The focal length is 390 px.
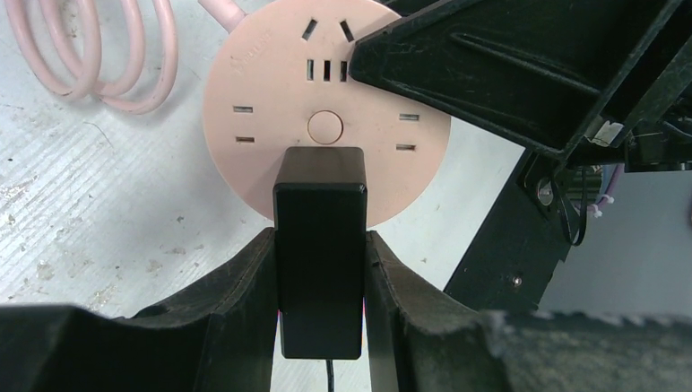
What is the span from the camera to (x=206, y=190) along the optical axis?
0.256 m

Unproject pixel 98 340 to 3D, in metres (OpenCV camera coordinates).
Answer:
(-0.026, 0.015, 0.039)

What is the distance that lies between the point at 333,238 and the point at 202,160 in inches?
6.33

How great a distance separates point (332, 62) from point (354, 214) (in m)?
0.064

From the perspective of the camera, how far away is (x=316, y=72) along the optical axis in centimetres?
15.3

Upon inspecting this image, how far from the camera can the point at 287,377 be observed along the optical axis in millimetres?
286

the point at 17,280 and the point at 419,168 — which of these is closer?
the point at 419,168

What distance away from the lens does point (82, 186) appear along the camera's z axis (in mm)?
219

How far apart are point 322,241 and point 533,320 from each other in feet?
0.319

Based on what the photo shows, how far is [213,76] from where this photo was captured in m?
0.156

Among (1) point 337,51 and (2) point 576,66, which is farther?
(1) point 337,51

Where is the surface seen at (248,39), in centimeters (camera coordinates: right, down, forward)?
(-3.8, -6.2, 15.1)

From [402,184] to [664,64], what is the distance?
0.094 m

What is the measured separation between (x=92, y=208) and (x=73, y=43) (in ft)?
0.315

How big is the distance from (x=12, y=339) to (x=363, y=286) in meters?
0.110

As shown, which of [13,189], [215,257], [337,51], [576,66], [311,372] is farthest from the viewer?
[311,372]

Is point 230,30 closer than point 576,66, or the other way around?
point 576,66

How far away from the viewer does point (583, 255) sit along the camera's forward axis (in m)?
0.490

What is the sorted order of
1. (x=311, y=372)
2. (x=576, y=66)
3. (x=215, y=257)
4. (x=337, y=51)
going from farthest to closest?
(x=311, y=372) → (x=215, y=257) → (x=337, y=51) → (x=576, y=66)

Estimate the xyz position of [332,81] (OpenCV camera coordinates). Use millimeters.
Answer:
(-6, -45, 153)

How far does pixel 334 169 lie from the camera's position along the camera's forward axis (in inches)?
5.34

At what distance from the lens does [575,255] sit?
1.576 feet

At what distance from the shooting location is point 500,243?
0.408m
